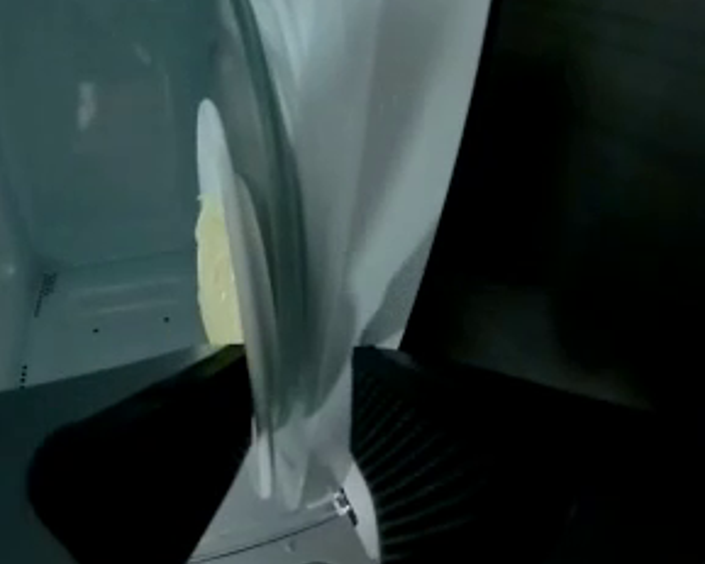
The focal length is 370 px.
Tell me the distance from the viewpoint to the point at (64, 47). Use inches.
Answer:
6.7 inches
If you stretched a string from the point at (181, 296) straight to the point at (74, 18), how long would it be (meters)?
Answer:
0.254 meters
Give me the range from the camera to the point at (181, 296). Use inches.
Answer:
13.2 inches
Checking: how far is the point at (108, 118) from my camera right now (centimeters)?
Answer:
22.5 centimeters
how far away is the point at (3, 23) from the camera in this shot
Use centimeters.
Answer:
13.8 centimeters
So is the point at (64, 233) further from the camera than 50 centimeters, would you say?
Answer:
No
